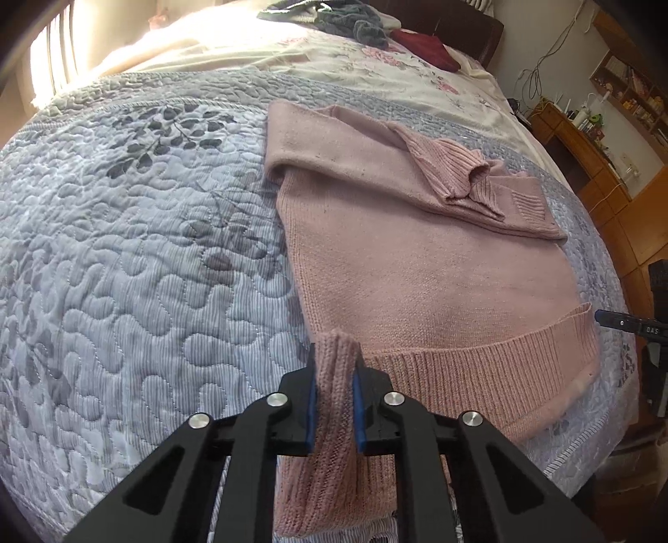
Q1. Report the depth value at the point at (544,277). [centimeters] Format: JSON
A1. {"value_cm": 27.1}

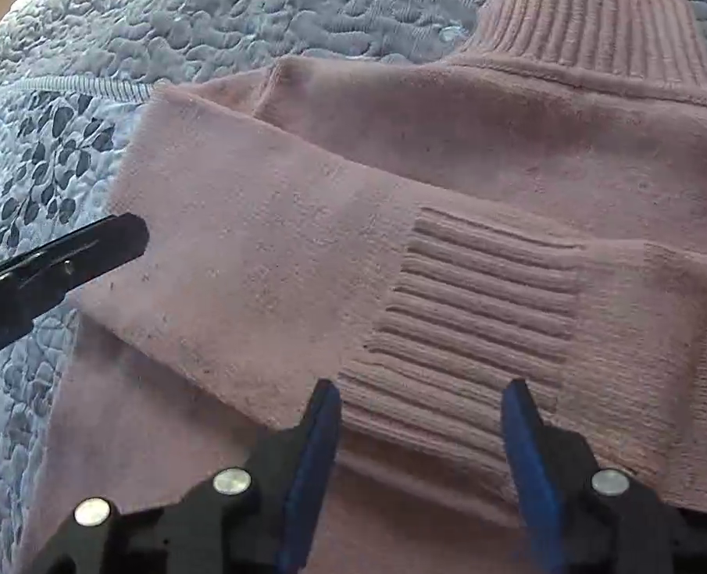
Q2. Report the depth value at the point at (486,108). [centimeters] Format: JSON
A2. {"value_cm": 20.9}

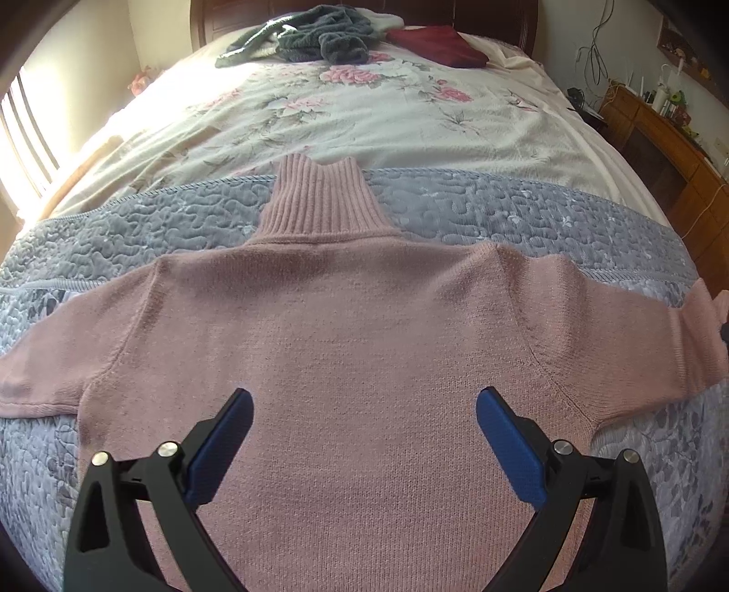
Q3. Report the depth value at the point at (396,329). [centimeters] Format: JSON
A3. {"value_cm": 22.1}

